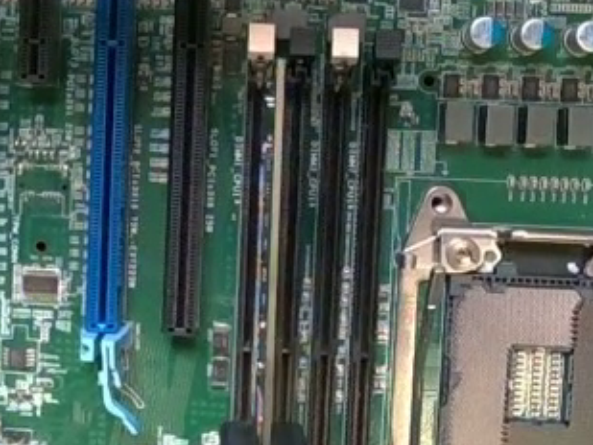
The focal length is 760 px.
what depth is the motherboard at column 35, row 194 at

It's about 0.200 metres away.

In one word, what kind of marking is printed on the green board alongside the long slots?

Text

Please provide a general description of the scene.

The photograph shows a close view of a green circuit board populated with electronic components. Long vertical slots, one of them bright blue, occupy the left and center, and a square socket with a metal frame is partly visible at the lower right. Several cylindrical components stand in a row near the upper right corner.

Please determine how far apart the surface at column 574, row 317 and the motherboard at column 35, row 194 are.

Just about 0.148 metres.

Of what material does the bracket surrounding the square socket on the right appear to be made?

The bracket appears to be made of metal.

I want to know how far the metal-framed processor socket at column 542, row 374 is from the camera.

Estimated at 0.214 metres.

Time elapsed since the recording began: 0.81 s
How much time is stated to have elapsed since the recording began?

0.81 s

